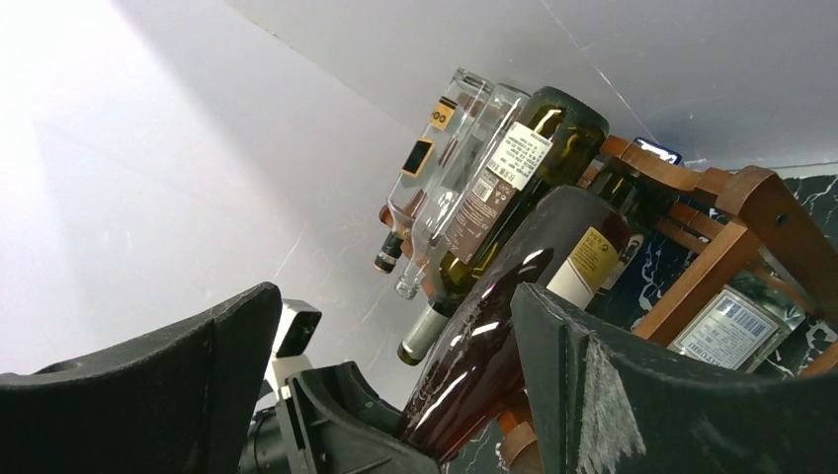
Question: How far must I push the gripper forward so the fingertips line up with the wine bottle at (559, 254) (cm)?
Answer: around 8.8 cm

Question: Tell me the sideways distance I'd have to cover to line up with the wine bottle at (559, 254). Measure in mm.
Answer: 100 mm right

